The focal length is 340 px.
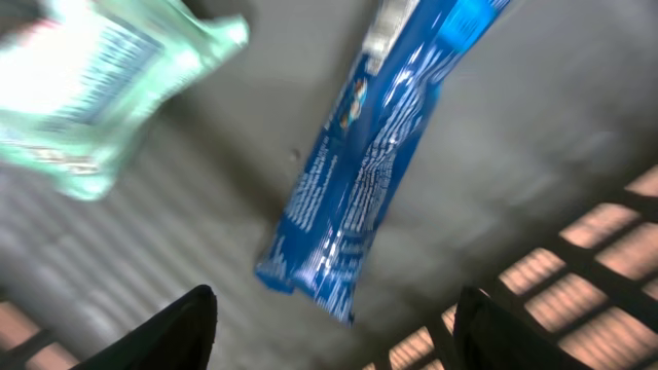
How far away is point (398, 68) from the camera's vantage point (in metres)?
0.15

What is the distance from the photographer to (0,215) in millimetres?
197

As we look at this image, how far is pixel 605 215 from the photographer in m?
0.16

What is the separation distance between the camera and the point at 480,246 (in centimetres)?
18.5

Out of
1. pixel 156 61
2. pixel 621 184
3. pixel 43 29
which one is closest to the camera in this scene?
pixel 43 29

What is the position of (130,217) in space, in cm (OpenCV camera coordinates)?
(-11.8, 1.8, 19.5)

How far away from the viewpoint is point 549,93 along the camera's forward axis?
0.17 m

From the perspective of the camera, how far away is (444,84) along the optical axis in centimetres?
16.8

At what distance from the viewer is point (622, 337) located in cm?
11.6

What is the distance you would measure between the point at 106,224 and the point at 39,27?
0.12m

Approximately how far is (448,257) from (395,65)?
109 mm

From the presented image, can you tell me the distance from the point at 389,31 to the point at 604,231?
5.25 inches

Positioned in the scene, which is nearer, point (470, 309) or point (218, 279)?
point (470, 309)

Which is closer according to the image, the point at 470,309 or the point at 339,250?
the point at 470,309

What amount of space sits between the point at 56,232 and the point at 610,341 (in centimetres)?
27.9

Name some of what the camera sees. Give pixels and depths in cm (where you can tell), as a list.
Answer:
- glossy blue packet [371,176]: 16.2 cm
- grey mesh basket [556,103]

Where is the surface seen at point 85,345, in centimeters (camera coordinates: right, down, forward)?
(-15.3, 10.0, 20.6)

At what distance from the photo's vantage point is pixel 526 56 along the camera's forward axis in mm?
163
